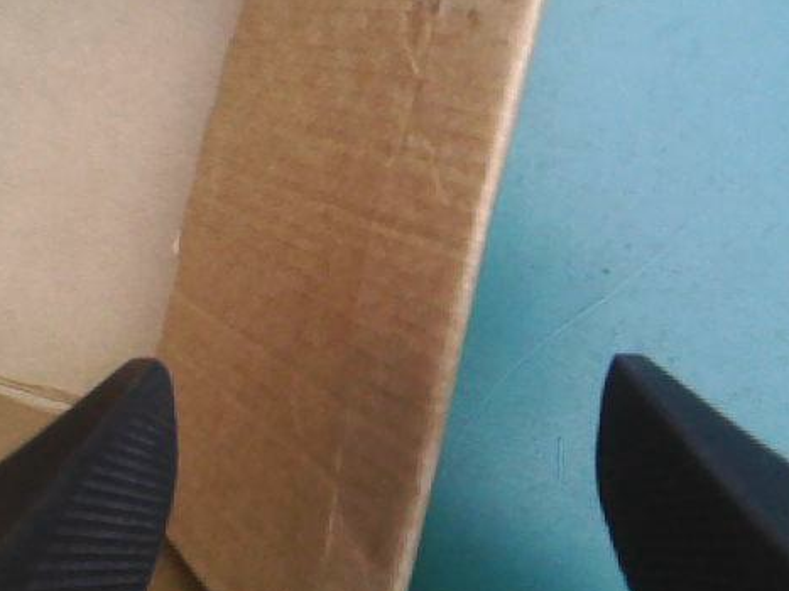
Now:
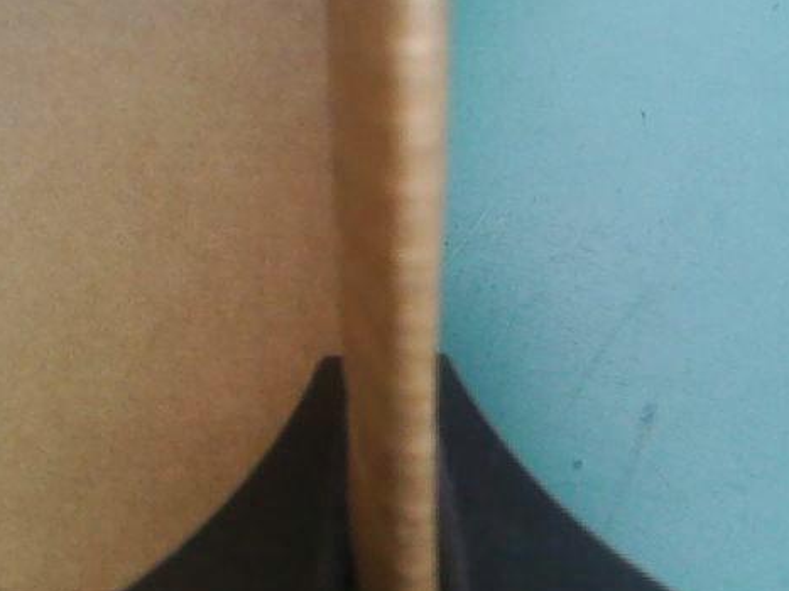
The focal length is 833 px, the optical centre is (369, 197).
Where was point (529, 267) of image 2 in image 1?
[741, 342]
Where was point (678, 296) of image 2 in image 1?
out of view
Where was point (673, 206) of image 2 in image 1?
out of view
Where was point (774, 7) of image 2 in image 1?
out of view
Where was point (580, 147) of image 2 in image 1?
out of view
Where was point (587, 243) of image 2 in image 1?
out of view
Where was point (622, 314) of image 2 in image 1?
out of view
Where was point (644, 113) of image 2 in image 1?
out of view
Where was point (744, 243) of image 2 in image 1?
out of view
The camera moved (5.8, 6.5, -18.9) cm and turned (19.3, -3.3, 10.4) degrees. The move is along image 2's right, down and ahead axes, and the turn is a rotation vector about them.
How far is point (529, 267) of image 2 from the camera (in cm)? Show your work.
In image 1: (741, 342)
Lens distortion: small
Corrected for the turn = (741, 342) rotated by (-19.3, 3.3, -10.4) degrees = (898, 580)
Parallax in x = 898 - 529 = 369 px
Pixels from centre = 898 - 369 = 529 px
Depth = (focal length × move right - pixels from centre × move ahead) / parallax = (833 × 5.8 - 529 × (-18.9)) / 369 = (4831.4 - (-9998.1)) / 369 = 14829.5 / 369 = 40.2 cm
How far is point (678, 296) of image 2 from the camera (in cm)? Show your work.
In image 1: out of view, so can't triangulate
Estimated depth ≈ 39.0 cm
